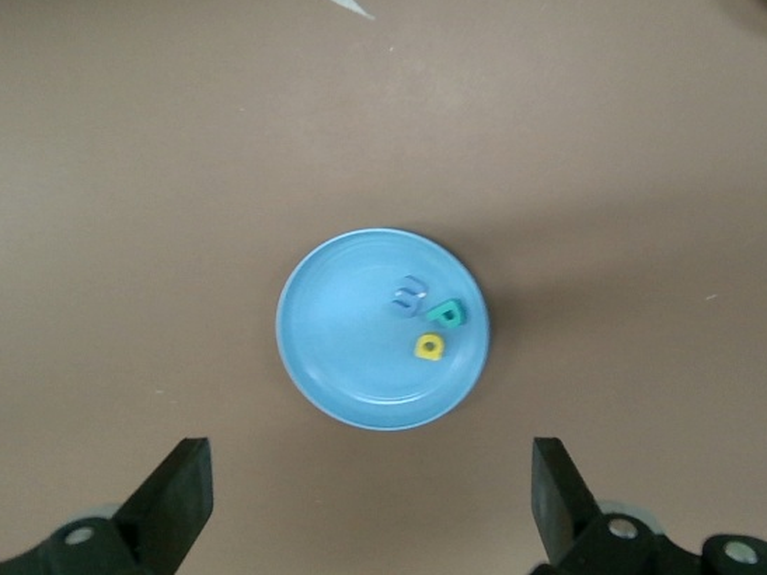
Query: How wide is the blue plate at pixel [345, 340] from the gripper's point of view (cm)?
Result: 19.8 cm
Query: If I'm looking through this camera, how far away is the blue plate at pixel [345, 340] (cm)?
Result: 52.7 cm
